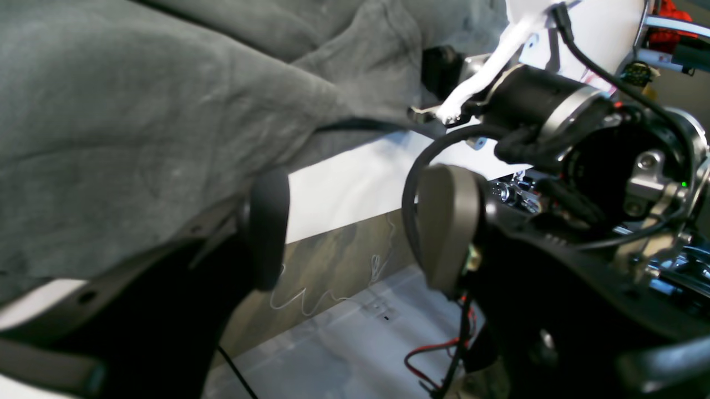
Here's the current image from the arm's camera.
From the camera's viewpoint, the farther of the point at 341,276 and the point at 223,128 is the point at 341,276.
From where the picture was taken, the T-shirt at 138,138 is about 13.9 centimeters away.
Comparing how far the point at 132,224 and the point at 30,30 are from the camera, the nearer is the point at 30,30.
Along the camera's viewing axis, the point at 115,178 is 14.2 centimeters out.
Looking through the camera, the point at 171,132 is about 14.6 centimeters away.
The distance from the point at 30,30 to the T-shirt at 138,138 is 4.9 centimeters.
